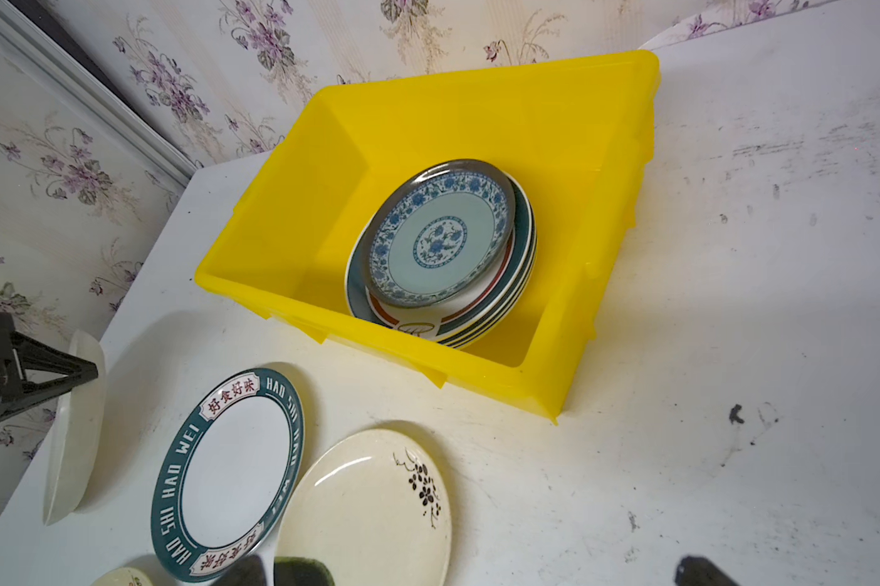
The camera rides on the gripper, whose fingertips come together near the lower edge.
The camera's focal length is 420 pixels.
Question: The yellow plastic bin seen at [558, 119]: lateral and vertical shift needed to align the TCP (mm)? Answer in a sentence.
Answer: The gripper is lined up with the yellow plastic bin once it moves 79mm to the right and 81mm up.

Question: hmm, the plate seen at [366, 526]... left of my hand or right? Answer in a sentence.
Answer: To grasp the plate seen at [366, 526], the jaws have to slide left.

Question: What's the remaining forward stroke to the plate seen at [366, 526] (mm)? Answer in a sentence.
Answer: Looking down the gripper's axis, the fingertips are behind the plate seen at [366, 526] by 168mm.

